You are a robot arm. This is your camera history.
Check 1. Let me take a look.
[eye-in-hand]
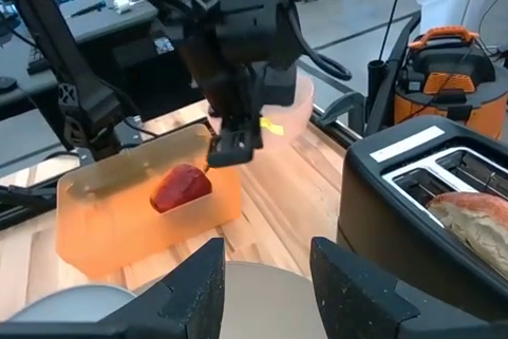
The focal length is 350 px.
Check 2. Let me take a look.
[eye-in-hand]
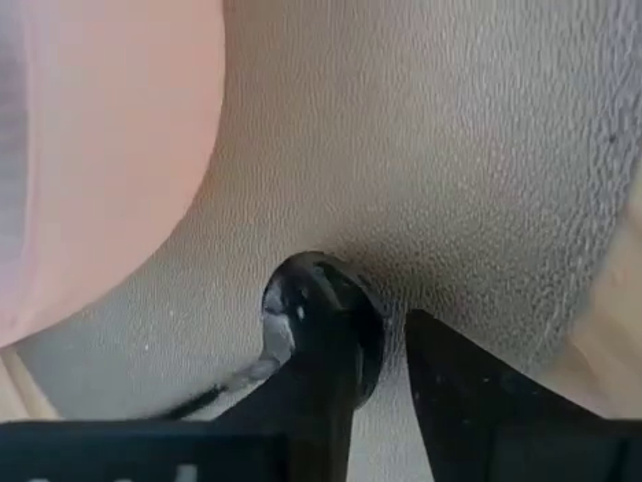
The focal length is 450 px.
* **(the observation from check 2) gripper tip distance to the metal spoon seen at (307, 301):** 2.0 centimetres.
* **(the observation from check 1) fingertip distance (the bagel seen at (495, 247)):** 18.6 centimetres.
